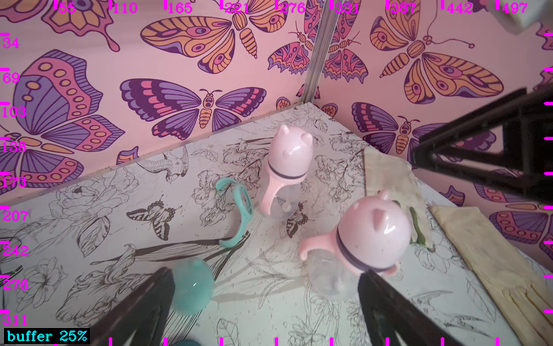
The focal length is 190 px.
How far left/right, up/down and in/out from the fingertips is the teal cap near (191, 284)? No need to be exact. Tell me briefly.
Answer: About 4 inches to the left, 6 inches down and 4 inches forward.
